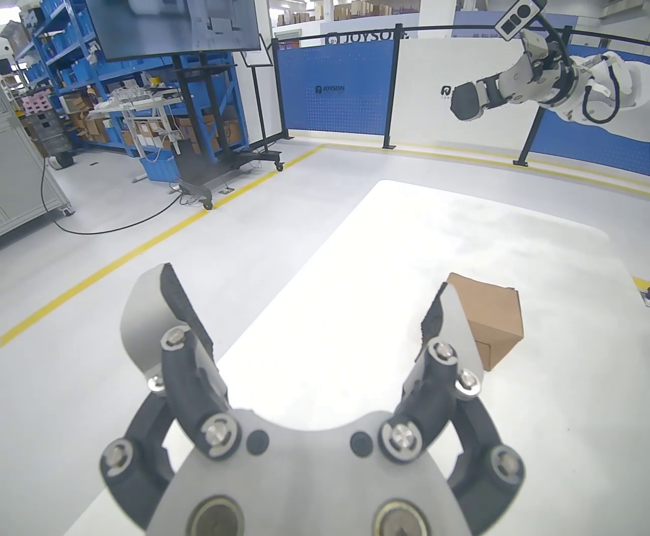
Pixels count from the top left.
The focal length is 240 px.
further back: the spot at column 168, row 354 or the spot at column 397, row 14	the spot at column 397, row 14
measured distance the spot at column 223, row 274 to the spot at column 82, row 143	17.1ft
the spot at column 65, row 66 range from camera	9.6ft
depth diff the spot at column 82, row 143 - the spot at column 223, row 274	9.1ft
